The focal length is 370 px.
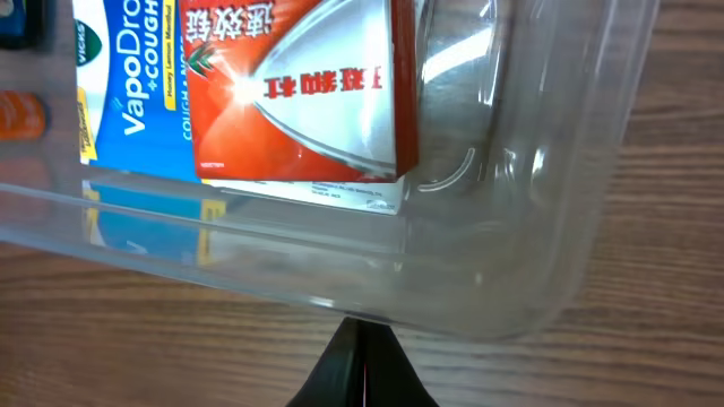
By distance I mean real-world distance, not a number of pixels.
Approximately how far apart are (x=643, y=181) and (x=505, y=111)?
6.6 centimetres

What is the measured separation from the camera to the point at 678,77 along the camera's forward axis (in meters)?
0.148

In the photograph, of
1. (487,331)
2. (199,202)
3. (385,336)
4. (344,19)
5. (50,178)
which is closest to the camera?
(385,336)

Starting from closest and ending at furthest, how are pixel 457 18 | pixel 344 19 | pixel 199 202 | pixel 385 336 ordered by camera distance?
1. pixel 385 336
2. pixel 344 19
3. pixel 457 18
4. pixel 199 202

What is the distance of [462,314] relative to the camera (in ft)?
0.604

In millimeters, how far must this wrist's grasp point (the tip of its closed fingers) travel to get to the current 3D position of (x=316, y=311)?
115

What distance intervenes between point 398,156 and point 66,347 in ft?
0.910

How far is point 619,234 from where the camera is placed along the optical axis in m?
0.163

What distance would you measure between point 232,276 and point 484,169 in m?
0.150

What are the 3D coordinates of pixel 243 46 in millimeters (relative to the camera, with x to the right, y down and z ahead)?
(-43, -58, 136)

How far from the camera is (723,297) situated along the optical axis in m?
0.158

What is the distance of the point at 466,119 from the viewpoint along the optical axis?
16.5 cm

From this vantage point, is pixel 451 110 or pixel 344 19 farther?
pixel 451 110

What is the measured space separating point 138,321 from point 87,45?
166 millimetres

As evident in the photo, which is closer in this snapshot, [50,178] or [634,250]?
[634,250]

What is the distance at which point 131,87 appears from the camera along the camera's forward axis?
159 millimetres

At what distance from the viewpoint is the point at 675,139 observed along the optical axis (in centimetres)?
15.2

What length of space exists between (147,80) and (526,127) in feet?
0.544

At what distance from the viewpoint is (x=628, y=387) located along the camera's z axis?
0.567ft

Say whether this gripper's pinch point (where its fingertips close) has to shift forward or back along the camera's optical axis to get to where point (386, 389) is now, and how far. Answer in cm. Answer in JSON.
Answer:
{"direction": "back", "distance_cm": 3.6}

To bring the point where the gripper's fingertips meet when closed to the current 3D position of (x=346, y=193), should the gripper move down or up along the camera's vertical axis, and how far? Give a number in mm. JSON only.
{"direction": "up", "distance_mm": 38}

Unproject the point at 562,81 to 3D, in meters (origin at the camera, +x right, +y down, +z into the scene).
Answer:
(0.087, -0.051, 0.155)

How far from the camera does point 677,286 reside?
0.528 feet

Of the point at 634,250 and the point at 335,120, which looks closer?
the point at 335,120

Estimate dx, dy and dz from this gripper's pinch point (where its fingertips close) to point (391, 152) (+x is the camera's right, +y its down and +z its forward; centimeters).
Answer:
(1.2, -5.3, 3.7)

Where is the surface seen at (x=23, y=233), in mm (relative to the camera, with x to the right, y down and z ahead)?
(-226, 21, 245)

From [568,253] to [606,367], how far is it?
2.36 inches
